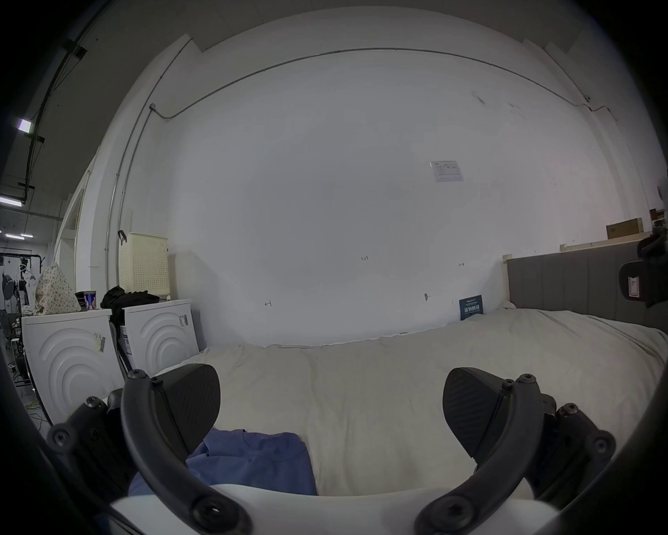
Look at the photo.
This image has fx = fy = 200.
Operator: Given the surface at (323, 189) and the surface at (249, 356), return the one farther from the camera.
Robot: surface at (323, 189)
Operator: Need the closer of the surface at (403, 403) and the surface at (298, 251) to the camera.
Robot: surface at (403, 403)
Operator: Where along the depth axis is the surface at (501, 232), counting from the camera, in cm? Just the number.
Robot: 105.8
